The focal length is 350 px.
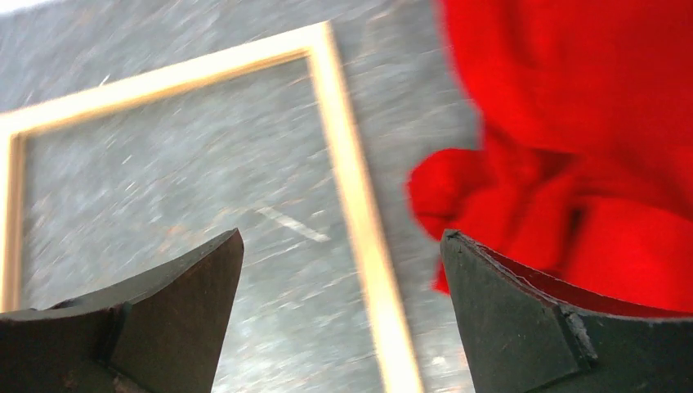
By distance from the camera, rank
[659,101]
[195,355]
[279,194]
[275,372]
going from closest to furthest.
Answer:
[195,355]
[659,101]
[275,372]
[279,194]

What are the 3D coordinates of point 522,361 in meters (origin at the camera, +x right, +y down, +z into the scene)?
(0.042, 0.039, 0.083)

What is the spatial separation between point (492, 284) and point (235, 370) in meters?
0.24

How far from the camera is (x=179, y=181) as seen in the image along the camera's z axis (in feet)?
1.03

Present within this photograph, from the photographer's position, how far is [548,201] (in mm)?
228

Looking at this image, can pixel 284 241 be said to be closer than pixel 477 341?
No

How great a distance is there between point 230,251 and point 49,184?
12.28 inches

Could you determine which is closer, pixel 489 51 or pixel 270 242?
pixel 489 51

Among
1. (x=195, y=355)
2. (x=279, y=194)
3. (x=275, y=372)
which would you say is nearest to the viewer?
(x=195, y=355)

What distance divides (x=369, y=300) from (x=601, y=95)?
21.3cm

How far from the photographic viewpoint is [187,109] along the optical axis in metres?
0.33

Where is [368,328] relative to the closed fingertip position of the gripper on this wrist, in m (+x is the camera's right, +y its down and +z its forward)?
(0.019, 0.081, 0.115)

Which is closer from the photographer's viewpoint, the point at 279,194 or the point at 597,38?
the point at 597,38

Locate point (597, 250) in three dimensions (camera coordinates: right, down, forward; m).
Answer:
(0.155, 0.032, 0.214)

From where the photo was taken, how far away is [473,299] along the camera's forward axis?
11.4 centimetres

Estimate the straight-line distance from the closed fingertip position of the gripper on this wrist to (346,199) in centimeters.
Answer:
13.7

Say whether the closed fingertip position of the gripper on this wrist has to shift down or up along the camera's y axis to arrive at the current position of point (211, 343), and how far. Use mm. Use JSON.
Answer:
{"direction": "down", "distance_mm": 31}

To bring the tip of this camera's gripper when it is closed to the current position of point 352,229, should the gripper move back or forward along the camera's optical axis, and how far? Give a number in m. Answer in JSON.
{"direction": "forward", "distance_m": 0.130}

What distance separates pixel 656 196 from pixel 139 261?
1.273 ft

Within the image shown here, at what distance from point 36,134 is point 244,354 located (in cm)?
30.5

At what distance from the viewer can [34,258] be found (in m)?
0.32

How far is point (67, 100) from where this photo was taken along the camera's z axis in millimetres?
355

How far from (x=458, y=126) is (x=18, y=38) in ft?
1.56

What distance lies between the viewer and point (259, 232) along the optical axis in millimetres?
294

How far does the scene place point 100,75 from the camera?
358 mm

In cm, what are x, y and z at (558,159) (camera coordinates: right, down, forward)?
(14.4, -2.6, 23.6)

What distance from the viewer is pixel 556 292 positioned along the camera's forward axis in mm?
81
